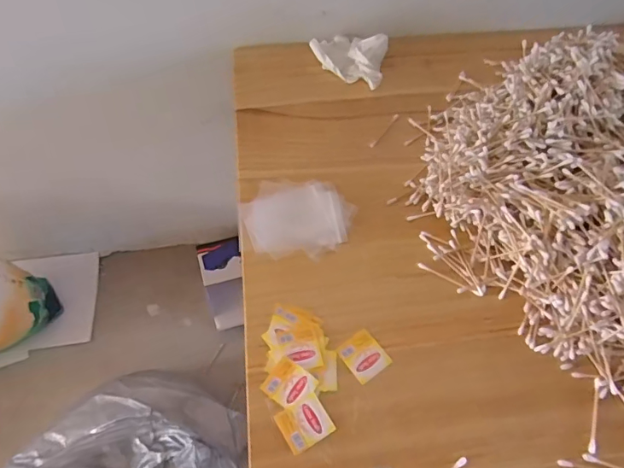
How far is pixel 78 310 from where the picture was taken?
1.212 m

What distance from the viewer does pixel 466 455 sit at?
430 mm

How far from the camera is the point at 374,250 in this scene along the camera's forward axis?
549 mm

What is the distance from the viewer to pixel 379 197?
1.975 ft

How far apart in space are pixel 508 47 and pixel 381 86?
229 millimetres

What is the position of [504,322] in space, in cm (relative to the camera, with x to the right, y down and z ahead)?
(20.9, 9.6, 51.5)

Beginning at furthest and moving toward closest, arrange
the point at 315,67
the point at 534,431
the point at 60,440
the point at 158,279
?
the point at 158,279
the point at 60,440
the point at 315,67
the point at 534,431

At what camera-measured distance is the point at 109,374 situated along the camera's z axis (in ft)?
3.580

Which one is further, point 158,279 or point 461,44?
point 158,279

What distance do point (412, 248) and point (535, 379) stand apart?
184 mm

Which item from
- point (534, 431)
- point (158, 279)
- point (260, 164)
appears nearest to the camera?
point (534, 431)

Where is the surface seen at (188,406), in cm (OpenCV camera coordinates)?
(-23.7, 32.9, 90.7)

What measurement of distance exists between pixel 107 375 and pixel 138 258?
0.293 m

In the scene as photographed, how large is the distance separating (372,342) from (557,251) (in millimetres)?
214

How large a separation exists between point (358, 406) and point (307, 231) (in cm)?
20.3

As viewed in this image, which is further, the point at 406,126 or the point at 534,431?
the point at 406,126

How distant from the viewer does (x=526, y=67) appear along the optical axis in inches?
24.16

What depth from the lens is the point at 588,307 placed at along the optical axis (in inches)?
18.88

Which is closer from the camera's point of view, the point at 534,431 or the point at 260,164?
the point at 534,431

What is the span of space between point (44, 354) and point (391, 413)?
103.3 centimetres

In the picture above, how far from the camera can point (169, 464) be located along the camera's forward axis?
0.804 meters

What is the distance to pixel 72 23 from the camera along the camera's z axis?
128.4 centimetres

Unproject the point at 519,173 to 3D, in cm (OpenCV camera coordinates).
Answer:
(23.4, -6.8, 53.6)
